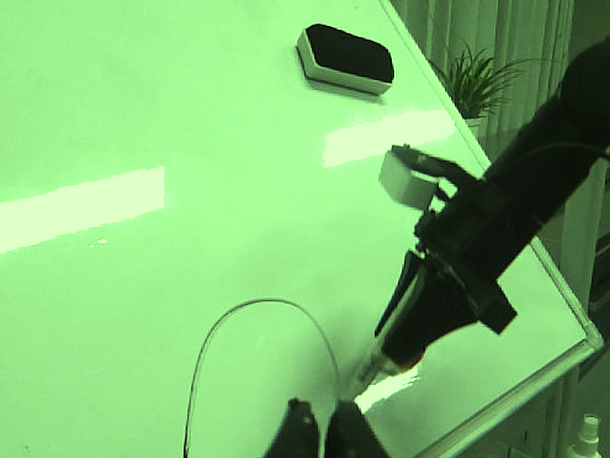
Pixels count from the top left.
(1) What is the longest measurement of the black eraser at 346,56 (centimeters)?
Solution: It's 11.5 cm long.
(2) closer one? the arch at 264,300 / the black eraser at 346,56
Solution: The closer one is the arch.
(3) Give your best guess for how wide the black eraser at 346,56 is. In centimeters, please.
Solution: I'd say 6.3 cm.
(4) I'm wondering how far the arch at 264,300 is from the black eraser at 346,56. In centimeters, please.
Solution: About 31.4 cm, straight-line.
